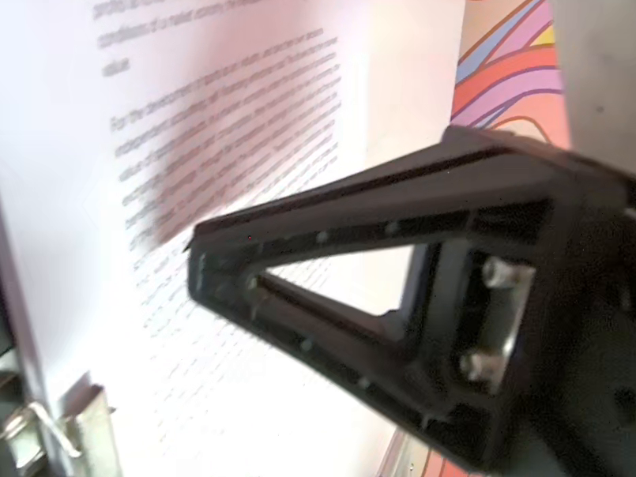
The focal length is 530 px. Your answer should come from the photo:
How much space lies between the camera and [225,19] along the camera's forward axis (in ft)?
0.462

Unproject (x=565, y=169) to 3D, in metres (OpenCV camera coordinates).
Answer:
(0.052, -0.015, 0.126)

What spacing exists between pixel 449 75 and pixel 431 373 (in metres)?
0.451

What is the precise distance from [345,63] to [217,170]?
107 millimetres

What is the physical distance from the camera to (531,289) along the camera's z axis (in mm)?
130

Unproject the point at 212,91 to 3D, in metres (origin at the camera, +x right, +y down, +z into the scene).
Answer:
(-0.029, -0.038, 0.142)

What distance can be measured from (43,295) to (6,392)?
19 mm

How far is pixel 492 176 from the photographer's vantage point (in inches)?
5.07

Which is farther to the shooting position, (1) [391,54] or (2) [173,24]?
(1) [391,54]

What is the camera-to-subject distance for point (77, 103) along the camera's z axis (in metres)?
0.097

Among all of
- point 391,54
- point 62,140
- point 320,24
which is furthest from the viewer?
point 391,54

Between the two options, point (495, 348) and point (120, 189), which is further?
point (495, 348)

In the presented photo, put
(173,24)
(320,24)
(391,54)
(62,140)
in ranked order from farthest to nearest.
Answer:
(391,54) > (320,24) > (173,24) > (62,140)

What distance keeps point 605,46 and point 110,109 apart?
4.63 inches

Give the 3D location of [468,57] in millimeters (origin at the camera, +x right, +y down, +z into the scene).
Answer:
(165, -196, 639)

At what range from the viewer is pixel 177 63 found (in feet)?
0.409

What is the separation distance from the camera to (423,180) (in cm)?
13.4

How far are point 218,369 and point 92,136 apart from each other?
0.096 metres

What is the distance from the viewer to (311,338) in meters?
0.141

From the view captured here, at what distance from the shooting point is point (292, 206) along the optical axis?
13.5 centimetres

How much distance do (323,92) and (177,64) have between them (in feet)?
0.320

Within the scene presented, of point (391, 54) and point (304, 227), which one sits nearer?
point (304, 227)

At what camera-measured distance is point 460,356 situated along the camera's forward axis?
141 mm
